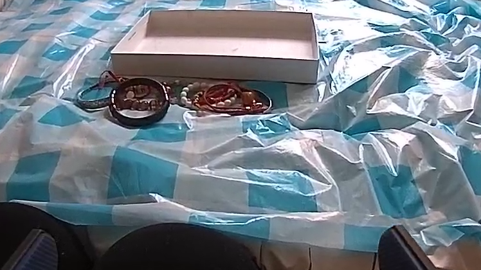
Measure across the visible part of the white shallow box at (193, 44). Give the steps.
Real size ≈ 31.4 cm
Endpoints: (119, 42), (318, 48)
Apparent size = √((318 - 119)² + (48 - 42)²) = 199 px
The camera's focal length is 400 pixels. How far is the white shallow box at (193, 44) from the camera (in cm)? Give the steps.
Distance = focal length × real size / apparent size = 400 × 31.4 / 199 = 63.1 cm
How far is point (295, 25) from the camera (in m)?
0.62
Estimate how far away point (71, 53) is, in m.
0.61
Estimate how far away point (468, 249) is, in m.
0.26
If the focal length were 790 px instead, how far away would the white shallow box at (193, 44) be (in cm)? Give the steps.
Distance = focal length × real size / apparent size = 790 × 31.4 / 199 = 124.7 cm
